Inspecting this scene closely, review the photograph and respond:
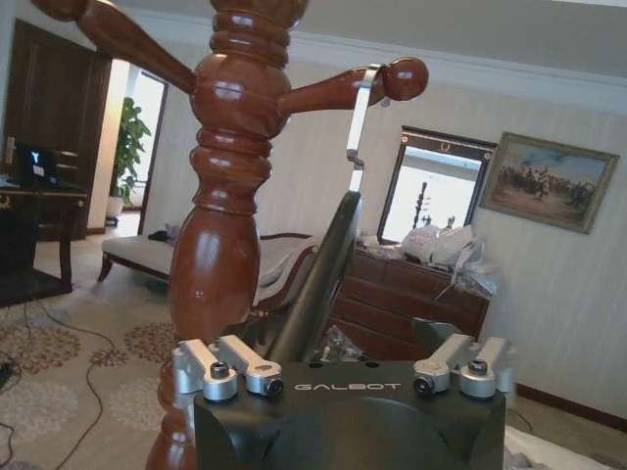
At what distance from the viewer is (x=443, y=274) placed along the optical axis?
2.734 meters

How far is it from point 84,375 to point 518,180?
10.469 ft

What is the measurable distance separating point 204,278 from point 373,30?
311.4 centimetres

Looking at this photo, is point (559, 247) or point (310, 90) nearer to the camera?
point (310, 90)

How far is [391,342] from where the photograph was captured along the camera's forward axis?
2.869m

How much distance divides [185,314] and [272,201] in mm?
3256

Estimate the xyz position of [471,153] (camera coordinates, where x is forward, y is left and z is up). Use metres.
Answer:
(3.043, -1.242, 0.686)

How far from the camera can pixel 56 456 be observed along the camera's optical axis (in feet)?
4.950

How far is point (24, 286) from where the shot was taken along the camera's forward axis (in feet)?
8.848

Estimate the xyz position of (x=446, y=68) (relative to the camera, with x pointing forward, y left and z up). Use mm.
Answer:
(3077, -1054, 1379)

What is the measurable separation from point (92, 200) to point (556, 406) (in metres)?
5.001

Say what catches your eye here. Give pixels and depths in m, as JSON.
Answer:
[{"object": "wooden pole", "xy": [220, 226], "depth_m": 0.340}]

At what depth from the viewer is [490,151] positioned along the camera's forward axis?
3.000m

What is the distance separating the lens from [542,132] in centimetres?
292.1

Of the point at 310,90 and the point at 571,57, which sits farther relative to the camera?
the point at 571,57

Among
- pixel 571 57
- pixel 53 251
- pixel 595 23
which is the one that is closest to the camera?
pixel 595 23

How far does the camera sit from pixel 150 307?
3.020 metres

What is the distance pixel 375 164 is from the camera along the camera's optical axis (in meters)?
3.287
